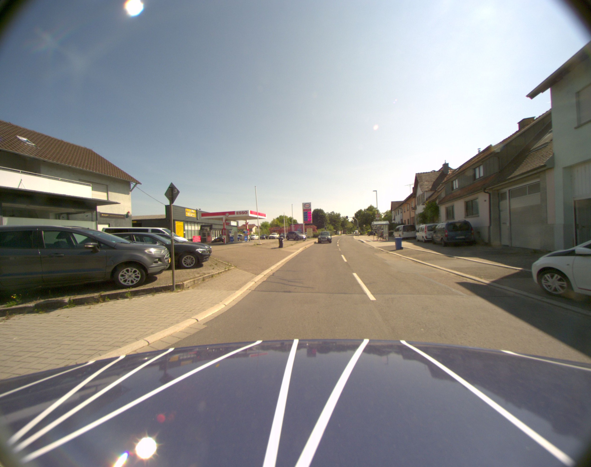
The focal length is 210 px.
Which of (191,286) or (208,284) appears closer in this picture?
(191,286)

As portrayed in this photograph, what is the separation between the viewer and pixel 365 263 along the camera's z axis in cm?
944

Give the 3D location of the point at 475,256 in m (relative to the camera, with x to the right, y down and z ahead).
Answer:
(7.94, 0.91, 9.22)

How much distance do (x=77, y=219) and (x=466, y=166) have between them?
30948 millimetres

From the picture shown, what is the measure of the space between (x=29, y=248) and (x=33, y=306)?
128 cm

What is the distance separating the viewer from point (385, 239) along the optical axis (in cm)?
2501

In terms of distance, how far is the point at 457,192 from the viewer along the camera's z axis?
17783 millimetres

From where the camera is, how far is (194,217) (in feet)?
119

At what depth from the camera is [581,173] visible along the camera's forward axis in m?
8.07

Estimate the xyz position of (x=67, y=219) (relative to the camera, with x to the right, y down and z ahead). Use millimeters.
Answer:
(-15076, -1054, 13638)

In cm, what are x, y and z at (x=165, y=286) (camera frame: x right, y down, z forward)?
(-373, 144, 588)

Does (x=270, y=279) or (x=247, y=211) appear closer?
(x=270, y=279)

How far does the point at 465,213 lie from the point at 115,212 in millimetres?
29709

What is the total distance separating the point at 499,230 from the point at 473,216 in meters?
3.01

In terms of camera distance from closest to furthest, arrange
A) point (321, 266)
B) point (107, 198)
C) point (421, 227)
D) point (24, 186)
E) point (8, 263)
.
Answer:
1. point (8, 263)
2. point (321, 266)
3. point (24, 186)
4. point (107, 198)
5. point (421, 227)

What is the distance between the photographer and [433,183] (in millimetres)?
27319

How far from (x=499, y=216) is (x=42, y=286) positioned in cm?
2041

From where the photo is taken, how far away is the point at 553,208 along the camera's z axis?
898 centimetres

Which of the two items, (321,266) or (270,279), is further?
(321,266)

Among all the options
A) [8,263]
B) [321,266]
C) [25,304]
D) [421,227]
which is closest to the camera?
[8,263]

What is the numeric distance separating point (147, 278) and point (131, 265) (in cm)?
48

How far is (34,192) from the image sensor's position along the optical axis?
34.9 ft

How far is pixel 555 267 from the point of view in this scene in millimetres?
4437
